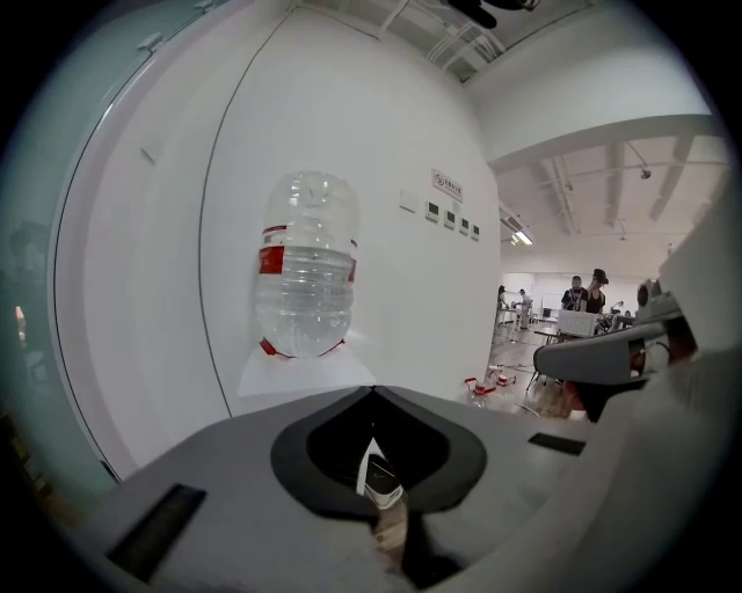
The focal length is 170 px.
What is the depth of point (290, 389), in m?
0.30
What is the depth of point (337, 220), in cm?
37.9
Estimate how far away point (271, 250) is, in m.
0.33
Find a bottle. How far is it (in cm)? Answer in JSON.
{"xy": [305, 265], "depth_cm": 34.5}
